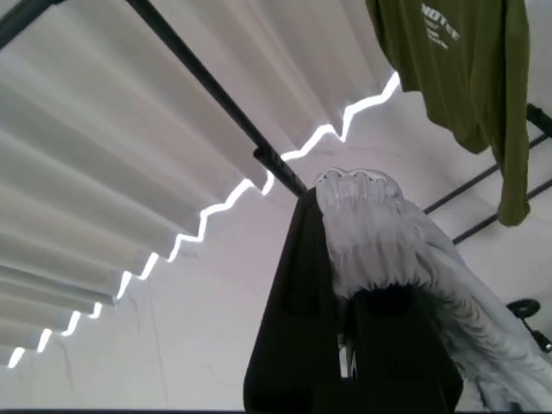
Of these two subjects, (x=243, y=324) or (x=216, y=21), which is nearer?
(x=216, y=21)

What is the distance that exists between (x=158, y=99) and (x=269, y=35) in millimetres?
422

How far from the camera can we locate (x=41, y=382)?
6.040 feet

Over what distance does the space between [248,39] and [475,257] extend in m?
1.001

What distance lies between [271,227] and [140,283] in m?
0.731

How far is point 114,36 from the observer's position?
1070 mm

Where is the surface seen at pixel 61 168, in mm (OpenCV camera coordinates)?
(-719, -130, 1283)

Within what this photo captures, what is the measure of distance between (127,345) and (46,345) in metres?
0.605

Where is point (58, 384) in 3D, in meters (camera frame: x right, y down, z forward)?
(-1.020, 0.836, 1.782)

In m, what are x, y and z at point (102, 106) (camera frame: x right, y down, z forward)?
(-0.541, -0.317, 1.193)

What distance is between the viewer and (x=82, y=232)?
1.520 meters

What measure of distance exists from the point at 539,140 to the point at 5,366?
2.601 m

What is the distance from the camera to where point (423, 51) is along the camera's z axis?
2.228ft

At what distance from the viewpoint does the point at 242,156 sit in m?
1.544

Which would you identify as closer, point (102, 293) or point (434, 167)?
point (434, 167)

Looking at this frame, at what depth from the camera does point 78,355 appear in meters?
1.797

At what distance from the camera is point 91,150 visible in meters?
1.289

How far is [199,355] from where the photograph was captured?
4.787 feet

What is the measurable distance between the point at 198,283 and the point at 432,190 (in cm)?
102.5

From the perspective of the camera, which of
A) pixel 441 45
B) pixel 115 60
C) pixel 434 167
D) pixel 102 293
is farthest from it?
pixel 102 293

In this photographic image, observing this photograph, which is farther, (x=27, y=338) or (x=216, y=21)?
(x=27, y=338)

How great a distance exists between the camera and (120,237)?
1611mm

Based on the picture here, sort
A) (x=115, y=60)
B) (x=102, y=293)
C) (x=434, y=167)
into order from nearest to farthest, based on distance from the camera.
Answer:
1. (x=115, y=60)
2. (x=434, y=167)
3. (x=102, y=293)
